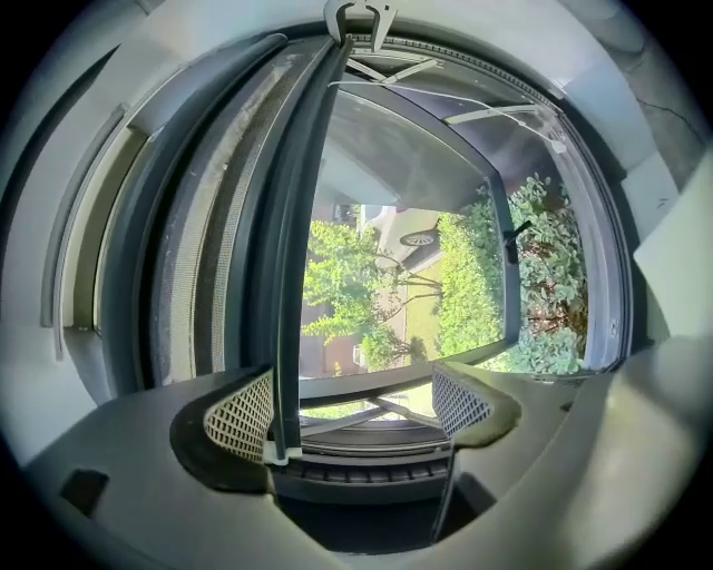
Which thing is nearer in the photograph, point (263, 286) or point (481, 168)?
point (263, 286)

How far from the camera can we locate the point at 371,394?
20.6cm

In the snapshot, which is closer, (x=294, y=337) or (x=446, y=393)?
(x=446, y=393)

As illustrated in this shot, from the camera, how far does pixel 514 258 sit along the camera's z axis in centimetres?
45.3

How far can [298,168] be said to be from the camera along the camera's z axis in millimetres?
109

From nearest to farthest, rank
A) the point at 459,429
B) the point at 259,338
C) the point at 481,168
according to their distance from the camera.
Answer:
the point at 459,429, the point at 259,338, the point at 481,168

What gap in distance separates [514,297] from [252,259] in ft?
2.306

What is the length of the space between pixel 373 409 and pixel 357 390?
33mm

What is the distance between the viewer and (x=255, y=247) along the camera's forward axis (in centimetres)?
10.3

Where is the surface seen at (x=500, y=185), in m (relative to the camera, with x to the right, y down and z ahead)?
(0.558, -0.387, 0.482)

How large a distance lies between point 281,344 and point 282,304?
0.025 metres

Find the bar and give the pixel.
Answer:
(292, 278)

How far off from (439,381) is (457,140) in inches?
25.60

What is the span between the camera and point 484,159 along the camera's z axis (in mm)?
434

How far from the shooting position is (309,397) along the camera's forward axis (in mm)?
173

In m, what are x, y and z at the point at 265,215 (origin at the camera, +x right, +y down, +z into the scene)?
(-0.065, -0.049, 0.106)

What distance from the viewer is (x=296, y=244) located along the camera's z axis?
10.4 centimetres

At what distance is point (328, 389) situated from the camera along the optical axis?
193 mm
